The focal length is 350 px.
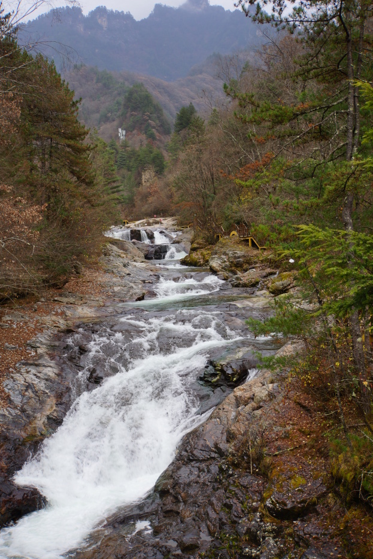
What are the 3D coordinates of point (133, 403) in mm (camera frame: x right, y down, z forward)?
(-1171, 2759, 7831)

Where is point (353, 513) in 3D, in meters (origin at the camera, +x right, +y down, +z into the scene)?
(1.84, 2.58, 3.89)

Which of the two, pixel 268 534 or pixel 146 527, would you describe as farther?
pixel 146 527

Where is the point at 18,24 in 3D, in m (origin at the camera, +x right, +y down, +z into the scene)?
(-3.34, -5.09, 7.11)

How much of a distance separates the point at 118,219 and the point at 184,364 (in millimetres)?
19709

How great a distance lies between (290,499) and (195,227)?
2487cm

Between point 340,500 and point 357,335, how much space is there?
1.95 metres

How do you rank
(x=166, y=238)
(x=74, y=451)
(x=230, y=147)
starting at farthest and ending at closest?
(x=166, y=238), (x=230, y=147), (x=74, y=451)

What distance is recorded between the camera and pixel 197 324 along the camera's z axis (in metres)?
11.2

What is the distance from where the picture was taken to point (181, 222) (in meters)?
36.2

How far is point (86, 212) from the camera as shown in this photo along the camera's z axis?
15.8 metres

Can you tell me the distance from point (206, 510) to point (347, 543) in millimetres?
1933

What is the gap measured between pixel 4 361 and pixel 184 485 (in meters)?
5.17

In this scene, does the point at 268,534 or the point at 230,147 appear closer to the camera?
the point at 268,534

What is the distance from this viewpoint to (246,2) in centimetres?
537

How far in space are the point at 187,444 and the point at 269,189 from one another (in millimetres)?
13325

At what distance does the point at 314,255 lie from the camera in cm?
394

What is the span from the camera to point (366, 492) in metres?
3.88

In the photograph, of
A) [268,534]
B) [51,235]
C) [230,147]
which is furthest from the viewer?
[230,147]

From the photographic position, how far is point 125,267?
20.0 m

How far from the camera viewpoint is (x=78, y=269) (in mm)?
15880

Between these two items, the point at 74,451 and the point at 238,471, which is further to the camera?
the point at 74,451

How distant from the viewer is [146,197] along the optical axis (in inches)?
2023
